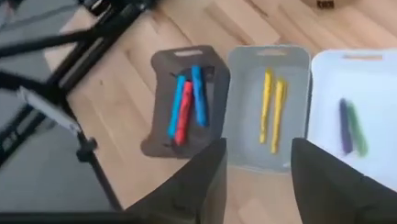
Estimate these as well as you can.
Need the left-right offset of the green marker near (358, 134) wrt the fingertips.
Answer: 0.184 m right, roughly.
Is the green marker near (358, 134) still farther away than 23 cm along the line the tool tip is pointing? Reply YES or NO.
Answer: YES
